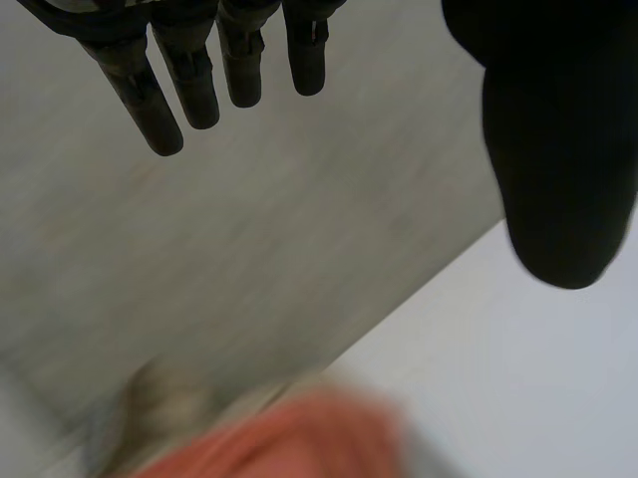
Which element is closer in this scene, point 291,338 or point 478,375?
point 478,375

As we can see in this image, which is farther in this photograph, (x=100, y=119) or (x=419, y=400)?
(x=100, y=119)

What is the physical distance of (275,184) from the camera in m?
0.606

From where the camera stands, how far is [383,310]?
653 millimetres

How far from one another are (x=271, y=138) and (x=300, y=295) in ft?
0.814

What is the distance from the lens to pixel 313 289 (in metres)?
0.626

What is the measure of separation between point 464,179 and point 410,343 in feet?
1.032

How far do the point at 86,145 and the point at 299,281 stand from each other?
363 mm

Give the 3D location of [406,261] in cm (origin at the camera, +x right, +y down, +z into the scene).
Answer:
(14.5, 3.2, 66.0)

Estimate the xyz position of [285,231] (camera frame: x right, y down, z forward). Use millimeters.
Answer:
(-54, -17, 612)

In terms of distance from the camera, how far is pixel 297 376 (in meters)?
0.624

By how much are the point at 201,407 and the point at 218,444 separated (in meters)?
0.236

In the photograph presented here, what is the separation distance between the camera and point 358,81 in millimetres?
629

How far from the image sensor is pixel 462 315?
19.86 inches

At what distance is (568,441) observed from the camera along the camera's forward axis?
276 millimetres

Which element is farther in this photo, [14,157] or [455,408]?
[14,157]

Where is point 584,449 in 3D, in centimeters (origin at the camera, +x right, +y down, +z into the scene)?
(18.1, 14.2, 26.5)

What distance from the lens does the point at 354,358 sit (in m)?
0.595

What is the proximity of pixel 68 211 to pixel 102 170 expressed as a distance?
0.073 m

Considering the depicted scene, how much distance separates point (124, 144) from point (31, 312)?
266 millimetres

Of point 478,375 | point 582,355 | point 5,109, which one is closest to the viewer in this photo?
point 582,355

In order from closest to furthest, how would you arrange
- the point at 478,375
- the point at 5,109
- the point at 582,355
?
1. the point at 582,355
2. the point at 478,375
3. the point at 5,109

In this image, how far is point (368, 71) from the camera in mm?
632
